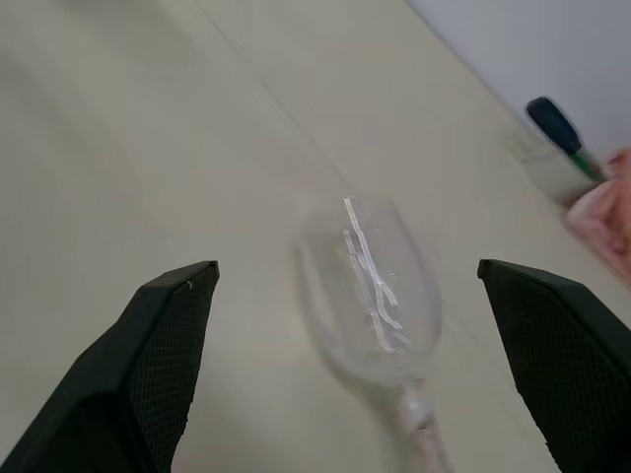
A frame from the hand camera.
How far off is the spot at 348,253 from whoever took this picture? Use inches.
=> It's about 9.5 in away.
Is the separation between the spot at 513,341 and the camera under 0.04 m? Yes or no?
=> No
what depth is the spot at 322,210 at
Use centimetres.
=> I'd estimate 25.6 cm.
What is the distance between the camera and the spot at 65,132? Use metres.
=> Its depth is about 0.201 m.
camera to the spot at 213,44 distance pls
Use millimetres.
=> 298 mm, roughly.
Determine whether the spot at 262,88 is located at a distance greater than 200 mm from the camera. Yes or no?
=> Yes
